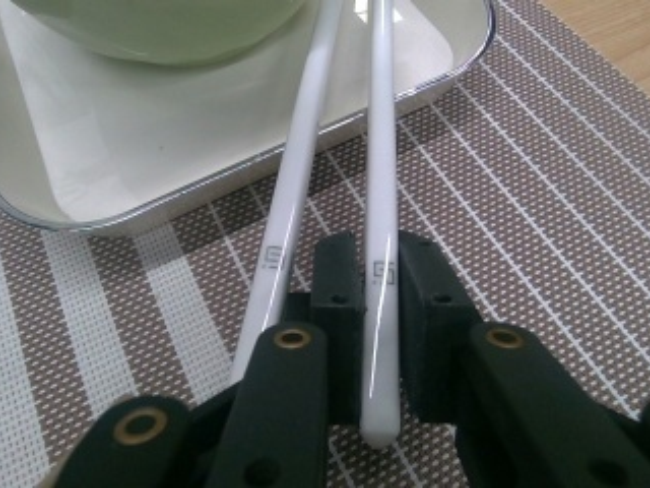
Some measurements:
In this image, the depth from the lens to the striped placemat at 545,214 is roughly 125 mm.
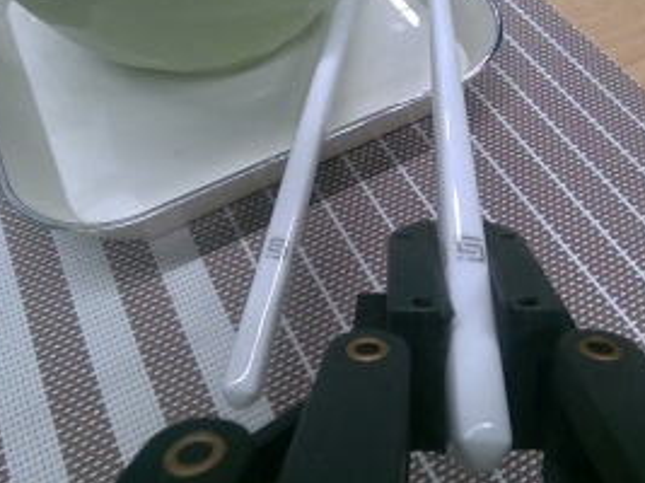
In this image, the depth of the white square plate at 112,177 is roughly 164 mm.
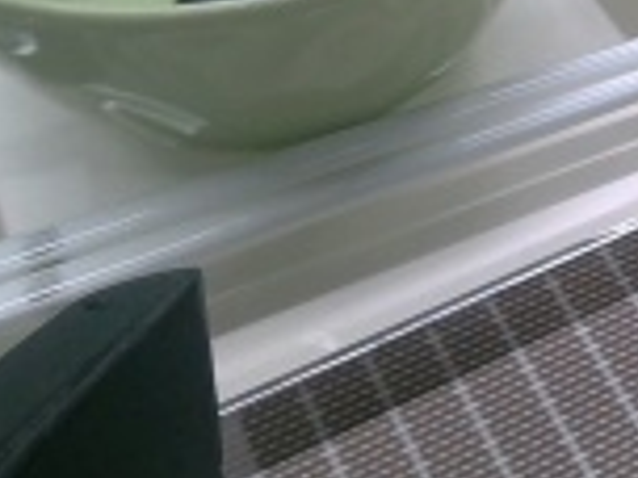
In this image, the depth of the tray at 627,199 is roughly 177 mm.
